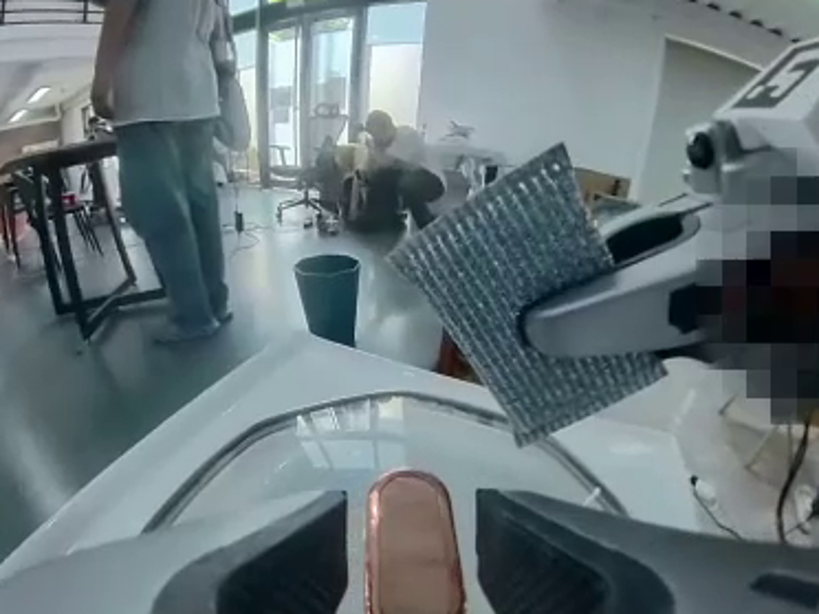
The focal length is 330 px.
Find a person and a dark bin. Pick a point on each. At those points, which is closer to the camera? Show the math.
Person: at (172, 93), depth ≈ 75.2 cm
Dark bin: at (329, 295), depth ≈ 110.7 cm
Depths: 75.2 < 110.7
Closer: person
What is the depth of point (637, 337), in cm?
11.0
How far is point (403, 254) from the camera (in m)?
0.15
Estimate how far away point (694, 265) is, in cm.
9.2
